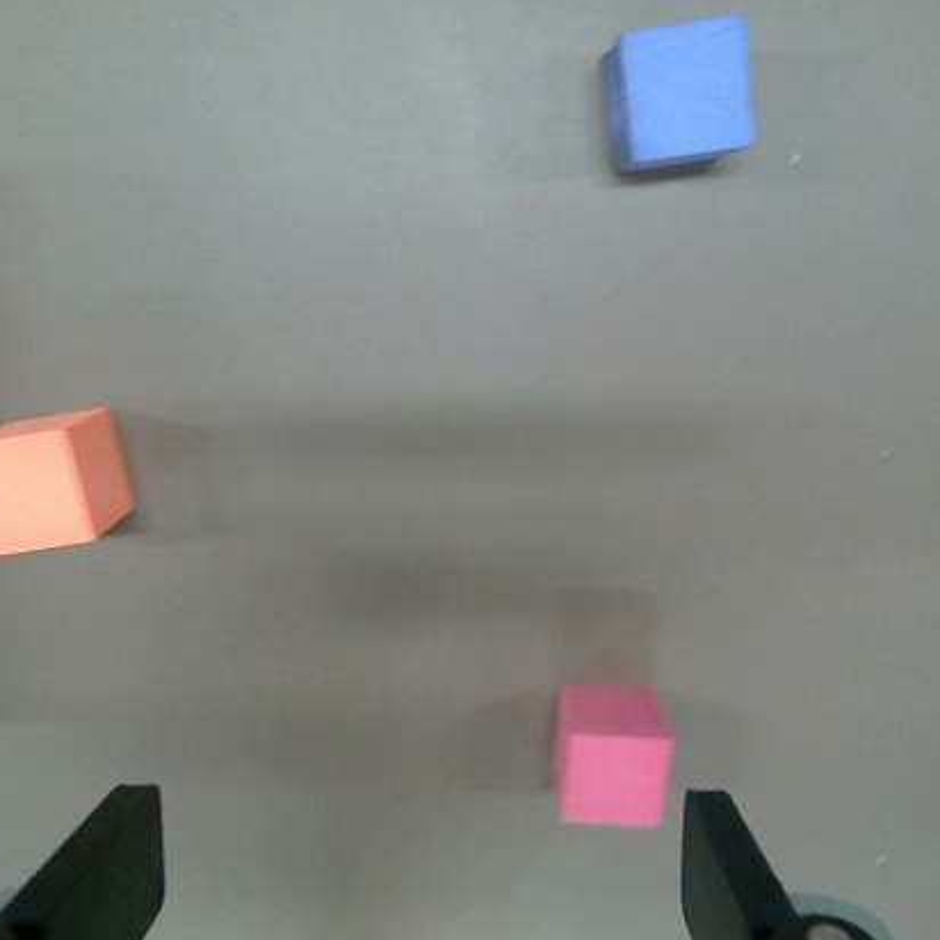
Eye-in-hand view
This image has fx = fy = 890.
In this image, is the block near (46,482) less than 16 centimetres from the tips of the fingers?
nope
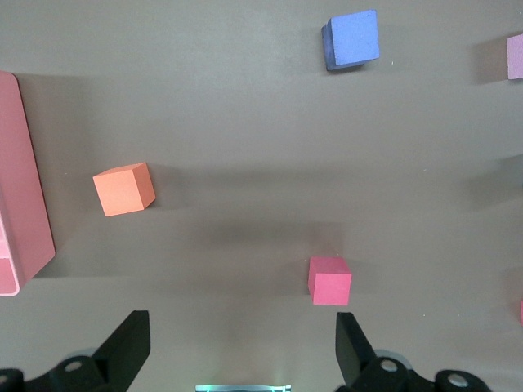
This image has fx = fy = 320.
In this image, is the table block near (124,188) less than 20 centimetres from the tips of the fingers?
nope
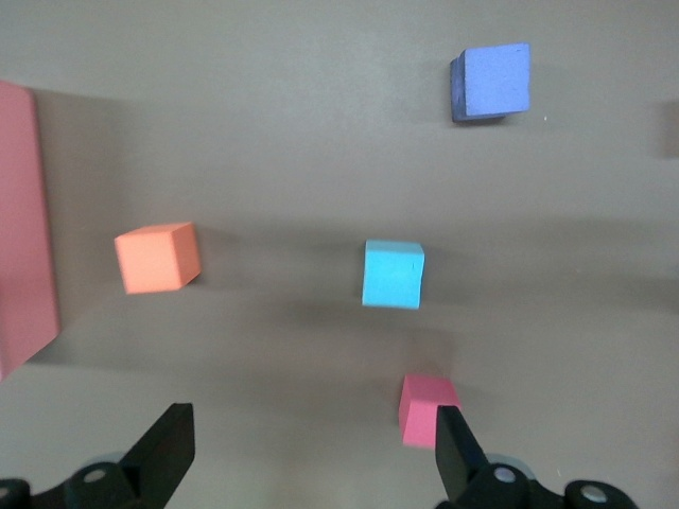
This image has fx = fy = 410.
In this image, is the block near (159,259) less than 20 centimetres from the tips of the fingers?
nope
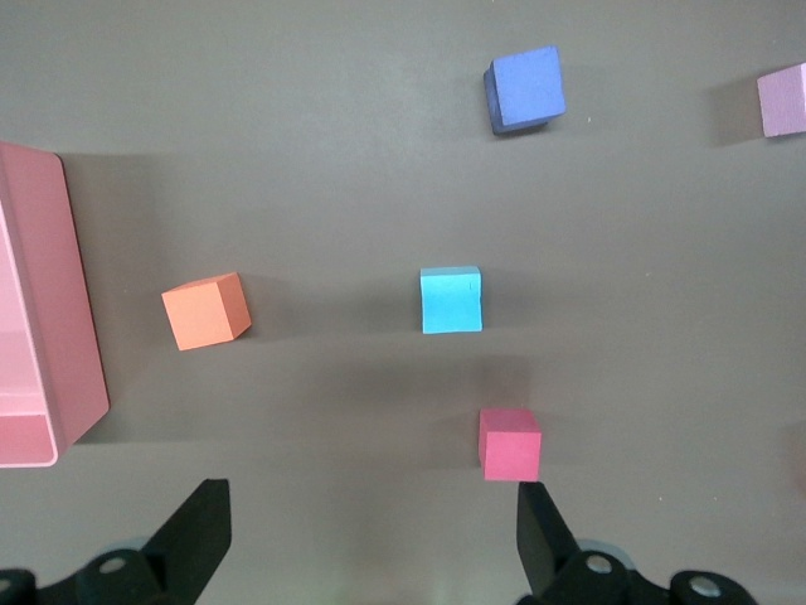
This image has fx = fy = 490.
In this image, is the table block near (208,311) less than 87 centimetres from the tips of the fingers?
yep
